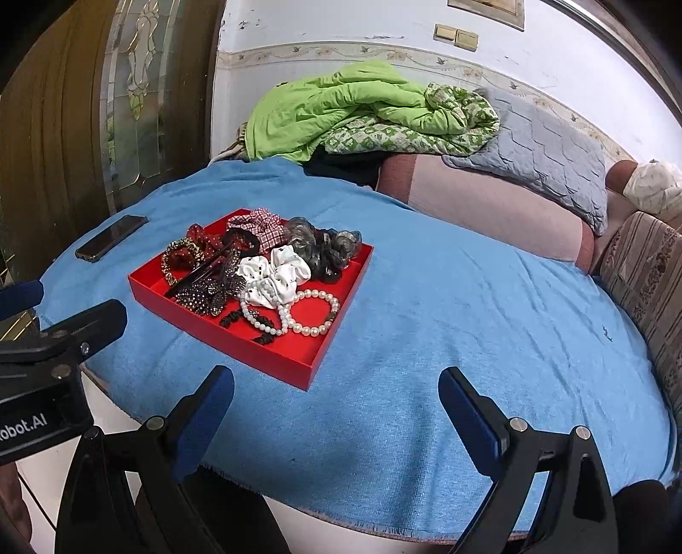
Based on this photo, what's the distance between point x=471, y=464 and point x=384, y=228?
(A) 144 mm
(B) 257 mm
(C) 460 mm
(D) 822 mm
(C)
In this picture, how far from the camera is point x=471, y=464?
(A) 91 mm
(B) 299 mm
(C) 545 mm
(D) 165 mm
(D)
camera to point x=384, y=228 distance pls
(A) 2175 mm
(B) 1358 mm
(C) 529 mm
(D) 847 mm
(C)
